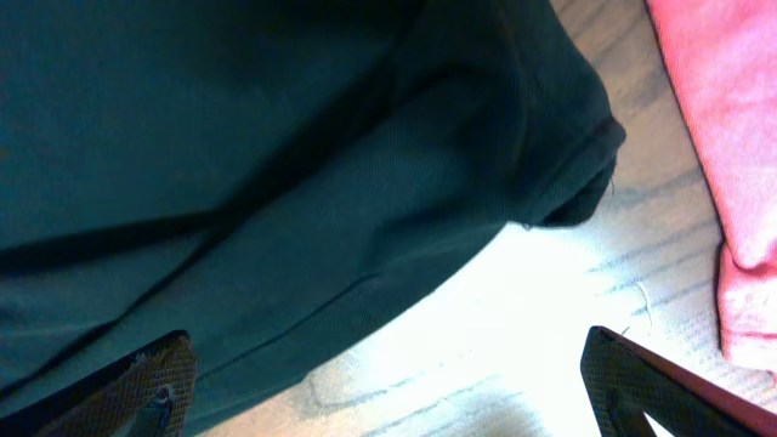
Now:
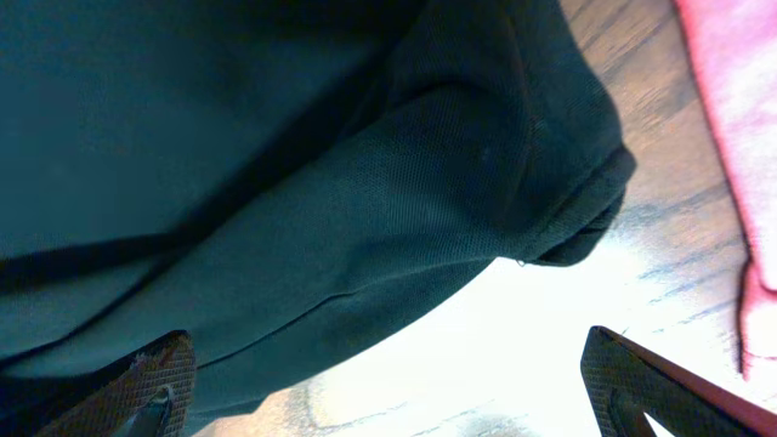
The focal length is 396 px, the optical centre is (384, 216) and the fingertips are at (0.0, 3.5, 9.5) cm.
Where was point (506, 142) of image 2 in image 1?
[507, 117]
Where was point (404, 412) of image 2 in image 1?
[407, 389]
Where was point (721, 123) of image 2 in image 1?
[692, 111]
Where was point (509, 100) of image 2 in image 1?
[507, 79]
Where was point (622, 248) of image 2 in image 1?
[606, 229]
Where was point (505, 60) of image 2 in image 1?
[501, 44]
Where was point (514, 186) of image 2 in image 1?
[515, 155]
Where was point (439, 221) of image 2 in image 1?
[453, 193]
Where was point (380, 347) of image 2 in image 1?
[400, 321]
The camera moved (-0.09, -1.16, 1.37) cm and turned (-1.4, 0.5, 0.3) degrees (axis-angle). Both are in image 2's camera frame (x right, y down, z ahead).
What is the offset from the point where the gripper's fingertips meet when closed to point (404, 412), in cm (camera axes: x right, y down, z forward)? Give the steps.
In image 1: (407, 389)
Lens distortion: small
Corrected for the turn = (407, 389) rotated by (1.4, -0.5, -0.3) degrees = (404, 377)
Parallax in y = 377 − 412 = -35 px
Pixels from centre = 377 − 216 = 161 px
Depth = (focal length × move down − pixels from centre × move ahead) / parallax = (396 × (-1.16) − 161 × 1.37) / (-35) = (-459.36 − 220.57) / (-35) = -679.93 / (-35) = 19.4 cm
Right of the camera = (x − centre x) × depth / focal length = (404 − 384) × 19.4 / 396 = 1.0 cm
Down from the camera = (y − centre y) × depth / focal length = (412 − 216) × 19.4 / 396 = 9.6 cm
From the fingertips = (right, down, depth) − fingertips = (1.0, 9.6, 19.4) − (0.0, 3.5, 9.5) = (1.0, 6.1, 9.9) cm
Between the fingers? no
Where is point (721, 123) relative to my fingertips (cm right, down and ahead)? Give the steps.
In image 1: (692, 111)
Lens distortion: small
Corrected for the turn = (692, 111) rotated by (1.4, -0.5, -0.3) degrees = (688, 100)
Parallax in x = 688 − 721 = -33 px
Pixels from centre = 688 − 384 = 304 px
Depth = (focal length × move right − pixels from centre × move ahead) / parallax = (396 × (-0.09) − 304 × 1.37) / (-33) = (-35.64 − 416.48) / (-33) = -452.12 / (-33) = 13.7 cm
Right of the camera ≈ 11.8 cm
Down from the camera ≈ -3.3 cm
From the fingertips = (right, down, depth) − fingertips = (11.8, -3.3, 13.7) − (0.0, 3.5, 9.5) = (11.8, -6.8, 4.2) cm
Between the fingers? no
